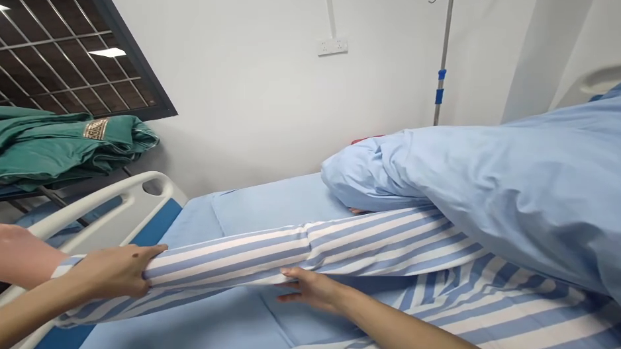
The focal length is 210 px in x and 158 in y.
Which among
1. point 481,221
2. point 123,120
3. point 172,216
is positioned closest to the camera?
point 481,221

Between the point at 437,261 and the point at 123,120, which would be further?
the point at 123,120

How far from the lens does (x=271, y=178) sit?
3.896 ft

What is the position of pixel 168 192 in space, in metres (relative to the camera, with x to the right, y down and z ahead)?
(-0.574, 0.095, 0.805)

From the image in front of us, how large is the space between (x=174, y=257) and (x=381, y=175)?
0.45 metres

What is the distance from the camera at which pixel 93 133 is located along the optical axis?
0.79 m

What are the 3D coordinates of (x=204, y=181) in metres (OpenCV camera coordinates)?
(-0.634, 0.053, 1.199)

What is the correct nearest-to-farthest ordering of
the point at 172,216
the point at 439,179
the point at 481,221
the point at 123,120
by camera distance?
the point at 481,221, the point at 439,179, the point at 172,216, the point at 123,120

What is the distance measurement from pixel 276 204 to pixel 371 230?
1.453 ft

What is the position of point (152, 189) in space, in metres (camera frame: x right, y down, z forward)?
(-0.989, 0.125, 1.244)

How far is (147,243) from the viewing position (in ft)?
1.97

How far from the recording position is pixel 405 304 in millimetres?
381

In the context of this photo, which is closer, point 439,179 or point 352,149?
point 439,179

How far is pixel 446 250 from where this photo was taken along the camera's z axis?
0.39 meters

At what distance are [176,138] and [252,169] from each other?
0.48m

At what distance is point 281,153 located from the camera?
116.3 cm

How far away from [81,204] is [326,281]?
55.7cm

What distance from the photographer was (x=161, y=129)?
1.11m

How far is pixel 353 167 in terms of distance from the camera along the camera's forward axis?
1.833 feet

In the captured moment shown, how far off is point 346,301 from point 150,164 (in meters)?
1.33

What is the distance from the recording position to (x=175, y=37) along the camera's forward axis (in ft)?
3.36

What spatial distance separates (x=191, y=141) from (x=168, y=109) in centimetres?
25.4

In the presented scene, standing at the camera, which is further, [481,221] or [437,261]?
[437,261]
